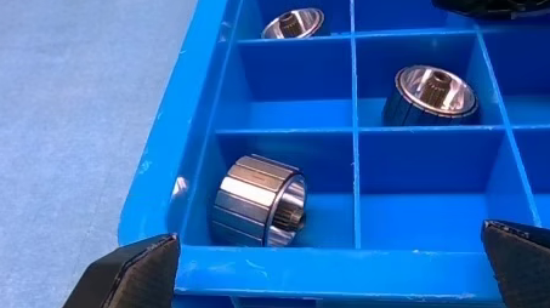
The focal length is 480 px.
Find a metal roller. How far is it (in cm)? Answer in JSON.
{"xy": [258, 211], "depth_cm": 15.5}
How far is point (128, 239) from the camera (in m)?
0.124
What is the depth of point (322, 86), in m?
0.224
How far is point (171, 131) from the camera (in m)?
0.149
